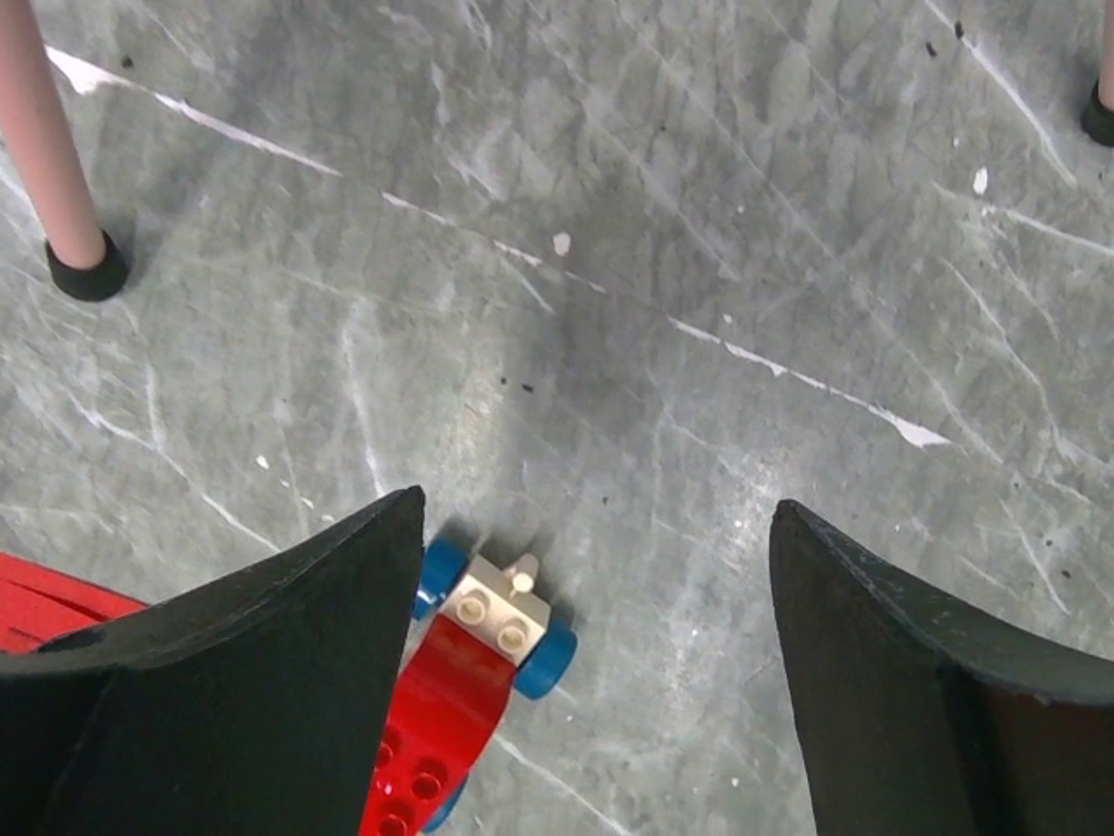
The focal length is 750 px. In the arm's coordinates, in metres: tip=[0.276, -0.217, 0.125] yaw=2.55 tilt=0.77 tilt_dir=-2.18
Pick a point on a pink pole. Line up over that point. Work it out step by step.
Pink pole: at (21, 86)
Going straight down, the gripper lands at: (604, 435)
Error right in the image: about -0.127 m
Error up in the image: about 0.088 m
Image right, in the arm's axes = (cos(yaw), sin(yaw)) = (cos(2.55), sin(2.55)) = (-0.830, 0.558)
Image up, in the arm's axes = (-sin(yaw), cos(yaw)) = (-0.558, -0.830)
Move = error right * image right + error up * image up = -0.127 * (-0.830, 0.558) + 0.088 * (-0.558, -0.830) = (0.056, -0.144) m
Goal = tip + move = (0.276, -0.217) + (0.056, -0.144) = (0.332, -0.361) m
Distance to move = sqrt(0.056^2 + (-0.144)^2) = 0.155 m
Lined up before the move (within 0.02 m)? 0.155 >= 0.02, so no
